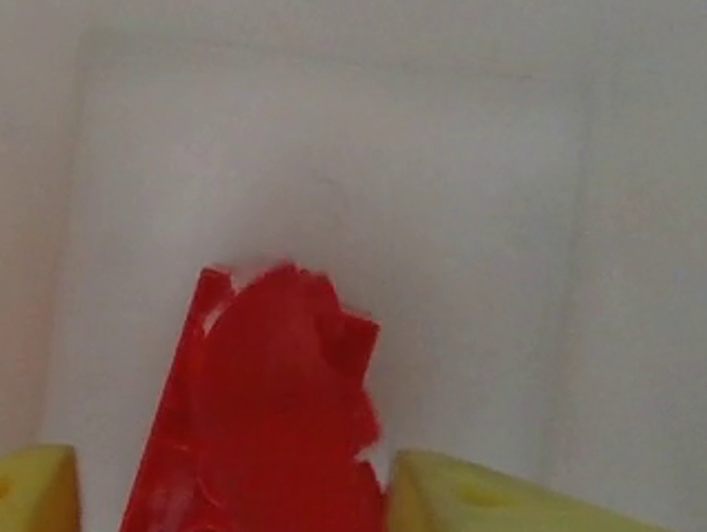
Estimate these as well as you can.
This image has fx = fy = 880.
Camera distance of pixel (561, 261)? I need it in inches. Roughly 6.8 in from the viewpoint.
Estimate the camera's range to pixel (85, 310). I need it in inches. That's 6.7 in.
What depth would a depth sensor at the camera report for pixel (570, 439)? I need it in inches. About 6.6 in.
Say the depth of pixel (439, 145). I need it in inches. Around 6.7 in.
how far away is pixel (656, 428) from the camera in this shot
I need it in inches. Roughly 5.1 in.
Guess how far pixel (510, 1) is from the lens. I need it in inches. Roughly 4.7 in from the viewpoint.
